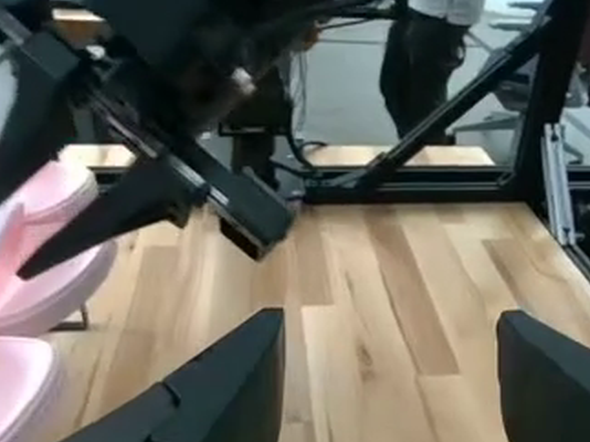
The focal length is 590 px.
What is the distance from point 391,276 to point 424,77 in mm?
1581

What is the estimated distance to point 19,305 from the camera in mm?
311

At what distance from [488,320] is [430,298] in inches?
2.53

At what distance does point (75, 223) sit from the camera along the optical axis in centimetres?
27.1

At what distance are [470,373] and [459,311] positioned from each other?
0.089m

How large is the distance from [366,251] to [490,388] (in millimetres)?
234

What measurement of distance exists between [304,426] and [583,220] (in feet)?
1.843

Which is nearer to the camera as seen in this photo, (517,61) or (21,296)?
(21,296)

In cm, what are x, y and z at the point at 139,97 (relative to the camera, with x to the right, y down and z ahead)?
(-6.7, -5.4, 26.7)

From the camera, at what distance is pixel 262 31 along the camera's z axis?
0.889ft

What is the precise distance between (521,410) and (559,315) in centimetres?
55.4

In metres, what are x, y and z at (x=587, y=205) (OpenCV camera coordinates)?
(0.414, -0.022, 0.806)

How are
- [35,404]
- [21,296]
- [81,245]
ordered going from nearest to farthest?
1. [35,404]
2. [81,245]
3. [21,296]

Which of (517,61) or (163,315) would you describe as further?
(517,61)

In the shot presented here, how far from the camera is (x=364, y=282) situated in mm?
634

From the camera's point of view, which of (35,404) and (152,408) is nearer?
(152,408)

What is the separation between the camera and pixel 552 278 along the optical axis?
0.641 m

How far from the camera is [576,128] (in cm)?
323.9

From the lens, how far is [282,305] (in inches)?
23.44

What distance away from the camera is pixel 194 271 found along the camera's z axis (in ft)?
2.129

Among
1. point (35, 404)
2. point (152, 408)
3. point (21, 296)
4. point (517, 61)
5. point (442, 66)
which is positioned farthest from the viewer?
point (442, 66)

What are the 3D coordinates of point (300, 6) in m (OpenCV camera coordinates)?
(0.003, -0.098, 0.273)

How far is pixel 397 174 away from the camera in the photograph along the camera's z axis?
31.98 inches
